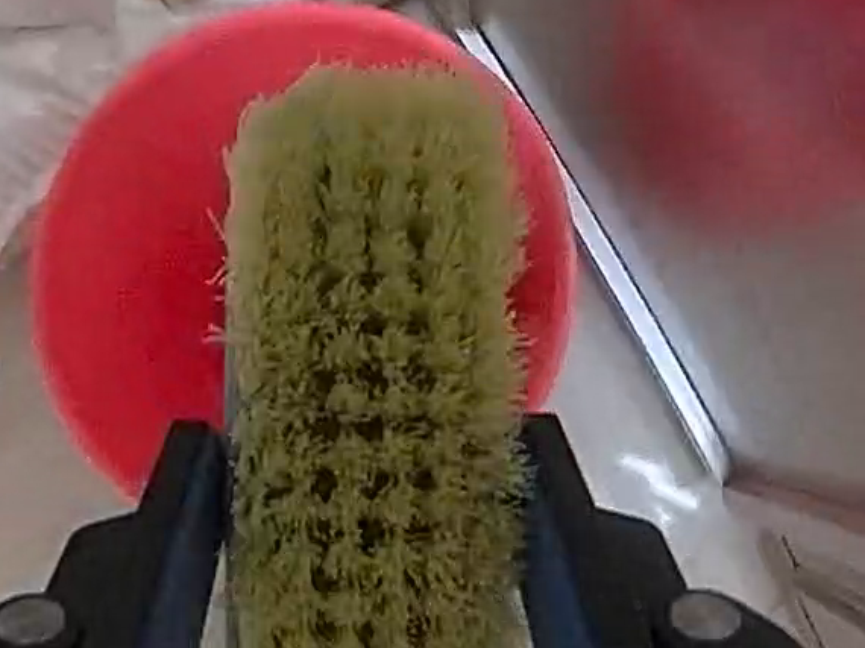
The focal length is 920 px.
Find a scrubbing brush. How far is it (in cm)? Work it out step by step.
Location: (371, 228)
Edges: (233, 445), (516, 441)
Apparent size = √((516 - 233)² + (445 - 441)²) = 283 px
True size ≈ 3.1 cm
Depth = focal length · true size / apparent size = 920 · 3.1 / 283 = 10.1 cm
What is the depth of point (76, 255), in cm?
36.1
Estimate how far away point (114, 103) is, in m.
0.339
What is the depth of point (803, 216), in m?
0.230
